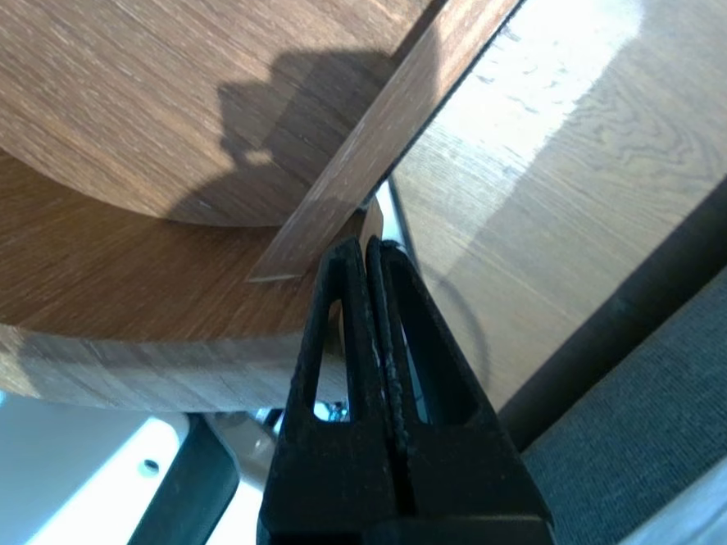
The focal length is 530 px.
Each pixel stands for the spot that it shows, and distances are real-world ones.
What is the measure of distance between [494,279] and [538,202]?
110 mm

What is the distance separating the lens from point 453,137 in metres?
0.646

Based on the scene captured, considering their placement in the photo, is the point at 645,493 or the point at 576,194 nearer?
the point at 645,493

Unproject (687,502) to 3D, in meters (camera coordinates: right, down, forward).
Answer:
(0.234, 0.168, 0.411)

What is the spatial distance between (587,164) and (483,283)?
0.609 ft

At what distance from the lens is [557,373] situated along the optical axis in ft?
2.396

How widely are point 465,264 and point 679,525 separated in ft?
1.187

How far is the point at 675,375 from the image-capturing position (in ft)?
1.717

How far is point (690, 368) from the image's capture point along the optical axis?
1.694 ft

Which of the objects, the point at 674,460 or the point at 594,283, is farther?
the point at 594,283

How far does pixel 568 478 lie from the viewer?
1.813ft

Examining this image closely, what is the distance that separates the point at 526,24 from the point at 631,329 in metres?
0.391

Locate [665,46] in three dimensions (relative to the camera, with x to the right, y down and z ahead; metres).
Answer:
(0.318, -0.240, 0.593)

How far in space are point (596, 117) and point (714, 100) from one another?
0.117m

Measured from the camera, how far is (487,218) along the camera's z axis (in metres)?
0.675

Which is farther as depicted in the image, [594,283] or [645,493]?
[594,283]

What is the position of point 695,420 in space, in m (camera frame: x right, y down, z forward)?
(0.277, 0.124, 0.474)

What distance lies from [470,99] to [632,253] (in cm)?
27.1

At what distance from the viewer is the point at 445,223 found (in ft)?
2.235

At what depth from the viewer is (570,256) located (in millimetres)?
681

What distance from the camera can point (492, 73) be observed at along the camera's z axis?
0.618m
